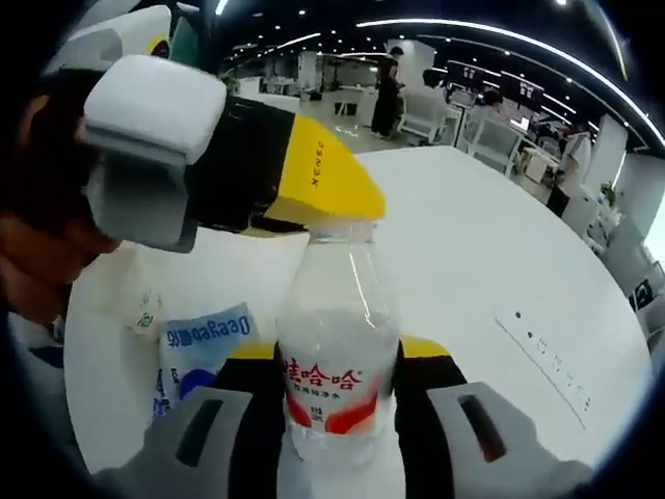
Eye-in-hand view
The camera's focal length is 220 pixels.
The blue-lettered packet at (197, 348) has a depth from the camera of 14.6 cm.
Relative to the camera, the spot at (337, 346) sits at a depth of 7.3 cm.
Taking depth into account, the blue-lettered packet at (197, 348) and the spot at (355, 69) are 551.9 cm apart.
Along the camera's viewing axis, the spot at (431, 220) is 32.2 cm out.
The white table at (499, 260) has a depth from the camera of 26.5 cm.
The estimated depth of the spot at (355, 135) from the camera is 302.5 cm.
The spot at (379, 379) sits 7.6 cm from the camera.
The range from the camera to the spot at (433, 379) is 6.4 cm.
